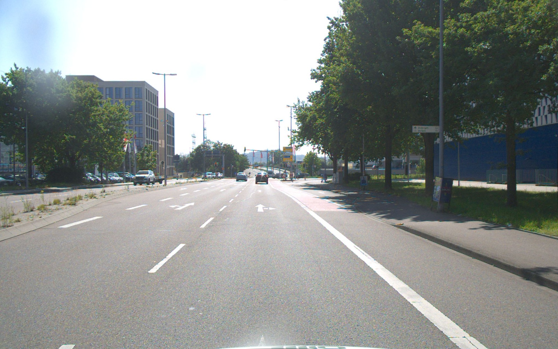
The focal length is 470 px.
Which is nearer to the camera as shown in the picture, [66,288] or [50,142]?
[66,288]

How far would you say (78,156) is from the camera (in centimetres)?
5726

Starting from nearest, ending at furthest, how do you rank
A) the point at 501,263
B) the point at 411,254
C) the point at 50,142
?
the point at 501,263 → the point at 411,254 → the point at 50,142

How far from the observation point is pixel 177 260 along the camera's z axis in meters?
8.23

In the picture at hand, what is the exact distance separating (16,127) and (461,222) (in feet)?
145

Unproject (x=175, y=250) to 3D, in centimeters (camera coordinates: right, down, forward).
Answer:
(-210, 148, 918)

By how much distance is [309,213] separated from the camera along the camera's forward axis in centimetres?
1872

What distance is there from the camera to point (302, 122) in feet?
195

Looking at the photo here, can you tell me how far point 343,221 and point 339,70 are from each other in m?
13.8

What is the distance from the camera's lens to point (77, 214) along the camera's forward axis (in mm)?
16124

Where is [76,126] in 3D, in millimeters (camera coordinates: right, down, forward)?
(-20039, -4128, 45395)

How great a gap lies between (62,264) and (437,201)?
15.4 metres

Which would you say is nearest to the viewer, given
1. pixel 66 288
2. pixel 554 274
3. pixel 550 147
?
pixel 66 288

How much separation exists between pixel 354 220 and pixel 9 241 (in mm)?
10149

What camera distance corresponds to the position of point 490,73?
16.8 metres

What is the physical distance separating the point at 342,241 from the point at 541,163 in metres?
37.2

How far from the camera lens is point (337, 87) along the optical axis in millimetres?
30023

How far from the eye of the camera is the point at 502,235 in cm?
1075

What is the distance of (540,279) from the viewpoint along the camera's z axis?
681cm

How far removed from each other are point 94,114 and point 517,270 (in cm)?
4705

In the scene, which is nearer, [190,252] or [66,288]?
[66,288]

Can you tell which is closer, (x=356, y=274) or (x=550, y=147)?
(x=356, y=274)

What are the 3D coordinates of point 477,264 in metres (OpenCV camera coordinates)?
(3.34, 1.52, 8.07)
